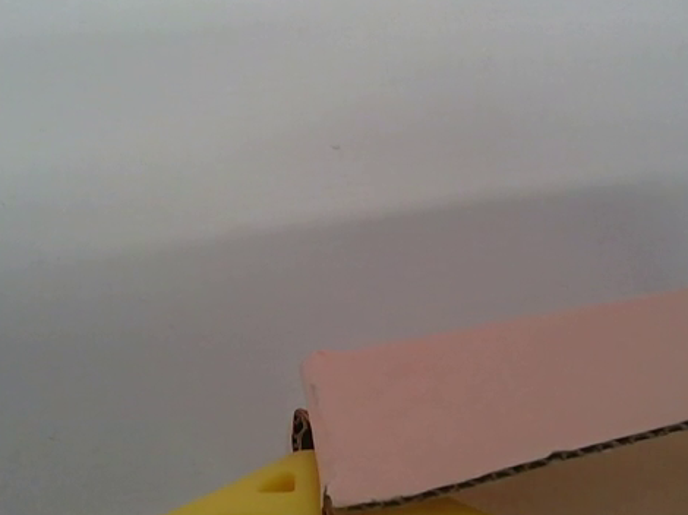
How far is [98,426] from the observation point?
0.580 ft

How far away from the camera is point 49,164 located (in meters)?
0.198

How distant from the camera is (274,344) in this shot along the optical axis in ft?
0.620

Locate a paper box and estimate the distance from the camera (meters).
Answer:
(552,404), 0.079 meters

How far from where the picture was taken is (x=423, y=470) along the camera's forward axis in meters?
0.071

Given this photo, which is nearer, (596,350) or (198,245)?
(596,350)

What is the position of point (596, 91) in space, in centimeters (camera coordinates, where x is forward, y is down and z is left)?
(22.7, -6.4, -9.8)

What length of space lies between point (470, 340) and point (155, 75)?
0.170 meters

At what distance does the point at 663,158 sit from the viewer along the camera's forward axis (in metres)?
0.222

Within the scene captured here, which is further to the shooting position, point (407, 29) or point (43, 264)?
point (407, 29)

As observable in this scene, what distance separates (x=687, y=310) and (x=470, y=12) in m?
0.174

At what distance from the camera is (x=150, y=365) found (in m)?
0.183

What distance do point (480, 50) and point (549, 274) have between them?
91mm

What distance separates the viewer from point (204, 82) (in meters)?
0.212

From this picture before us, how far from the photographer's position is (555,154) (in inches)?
8.58

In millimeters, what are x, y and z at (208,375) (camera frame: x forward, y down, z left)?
(184, 38, 44)

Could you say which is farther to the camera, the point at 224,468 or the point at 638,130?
the point at 638,130

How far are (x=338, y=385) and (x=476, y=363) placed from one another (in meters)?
0.021
